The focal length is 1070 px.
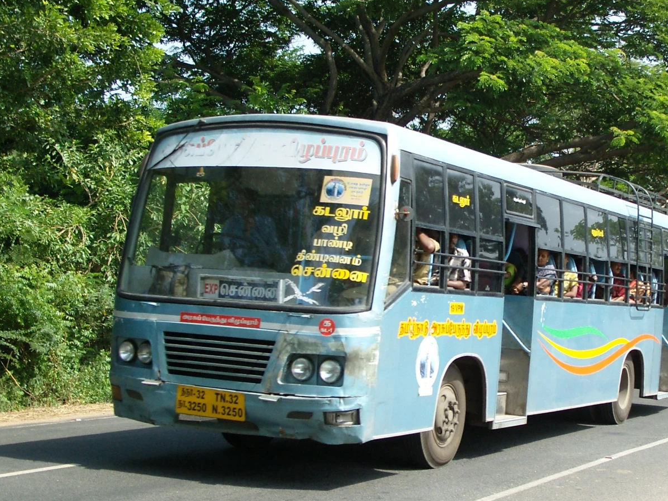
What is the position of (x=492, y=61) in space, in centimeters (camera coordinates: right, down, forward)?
(294, -351, 1972)

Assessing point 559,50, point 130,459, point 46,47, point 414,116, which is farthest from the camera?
point 414,116

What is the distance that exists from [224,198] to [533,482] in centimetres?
387

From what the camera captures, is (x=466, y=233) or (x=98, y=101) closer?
(x=466, y=233)

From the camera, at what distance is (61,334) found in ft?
51.2

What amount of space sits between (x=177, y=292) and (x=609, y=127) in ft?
49.6

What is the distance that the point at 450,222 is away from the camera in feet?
33.8

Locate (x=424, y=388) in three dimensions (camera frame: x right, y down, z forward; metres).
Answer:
(0.84, 1.28, 9.80)

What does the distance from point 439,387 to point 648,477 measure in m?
2.37

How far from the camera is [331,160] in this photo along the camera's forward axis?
9236 mm

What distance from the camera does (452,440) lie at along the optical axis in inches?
418

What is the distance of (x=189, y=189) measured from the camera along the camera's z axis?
974 centimetres

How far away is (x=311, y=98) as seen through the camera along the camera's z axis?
2538 centimetres

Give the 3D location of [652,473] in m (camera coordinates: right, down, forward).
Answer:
(3.26, 2.29, 10.66)

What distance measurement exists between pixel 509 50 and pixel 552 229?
8.13m

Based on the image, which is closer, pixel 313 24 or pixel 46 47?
pixel 46 47

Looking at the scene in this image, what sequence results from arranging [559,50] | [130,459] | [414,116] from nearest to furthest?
[130,459] < [559,50] < [414,116]

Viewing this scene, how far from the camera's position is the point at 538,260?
12.1 metres

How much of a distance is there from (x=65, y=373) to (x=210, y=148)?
24.0 feet

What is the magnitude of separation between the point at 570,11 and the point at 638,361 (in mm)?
9124

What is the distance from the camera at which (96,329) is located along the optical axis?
1748cm

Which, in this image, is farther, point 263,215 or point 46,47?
point 46,47

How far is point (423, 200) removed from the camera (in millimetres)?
9798
